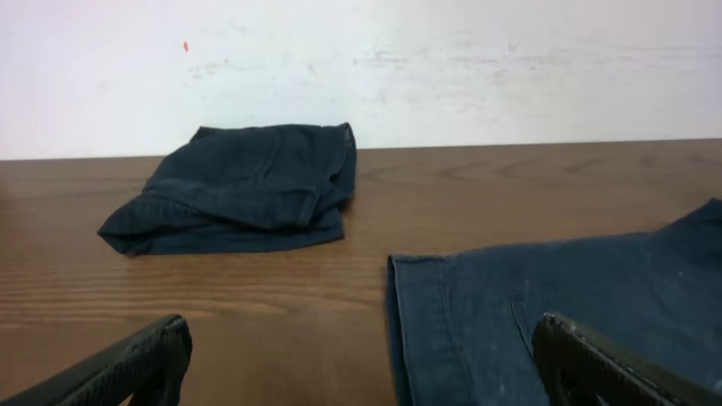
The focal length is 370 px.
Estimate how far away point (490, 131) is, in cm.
61.2
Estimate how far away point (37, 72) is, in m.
0.516
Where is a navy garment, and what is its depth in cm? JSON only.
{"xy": [246, 193], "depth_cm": 38.0}
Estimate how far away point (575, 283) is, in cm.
31.2
